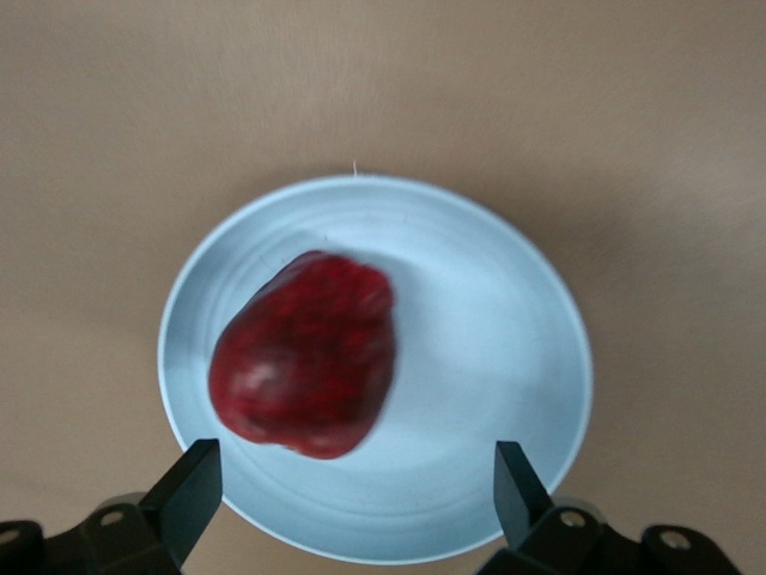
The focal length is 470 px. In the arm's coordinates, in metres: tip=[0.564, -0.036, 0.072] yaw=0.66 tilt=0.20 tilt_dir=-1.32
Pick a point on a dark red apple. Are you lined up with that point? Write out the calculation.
Dark red apple: at (305, 355)
Where the gripper would land: (367, 421)
Offset right in the image ≈ -0.021 m
Offset up in the image ≈ 0.034 m
Image right, in the arm's axes = (cos(yaw), sin(yaw)) = (cos(0.66), sin(0.66)) = (0.790, 0.613)
Image up, in the arm's axes = (-sin(yaw), cos(yaw)) = (-0.613, 0.790)
Move = offset right × image right + offset up × image up = -0.021 × (0.790, 0.613) + 0.034 × (-0.613, 0.790) = (-0.037, 0.014) m
Target = tip + move = (0.564, -0.036) + (-0.037, 0.014) = (0.527, -0.022) m
Length of the move = √((-0.037)² + 0.014²) = 0.040 m
Lined up (within 0.02 m)? 0.040 ≥ 0.02, so no
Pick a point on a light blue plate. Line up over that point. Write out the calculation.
Light blue plate: at (502, 322)
Where the gripper would land: (367, 421)
Offset right in the image ≈ 0.060 m
Offset up in the image ≈ 0.031 m
Image right, in the arm's axes = (cos(yaw), sin(yaw)) = (cos(0.66), sin(0.66)) = (0.790, 0.613)
Image up, in the arm's axes = (-sin(yaw), cos(yaw)) = (-0.613, 0.790)
Move = offset right × image right + offset up × image up = 0.060 × (0.790, 0.613) + 0.031 × (-0.613, 0.790) = (0.028, 0.061) m
Target = tip + move = (0.564, -0.036) + (0.028, 0.061) = (0.592, 0.025) m
Length of the move = √(0.028² + 0.061²) = 0.067 m
Already lined up (within 0.02 m)? 0.067 ≥ 0.02, so no
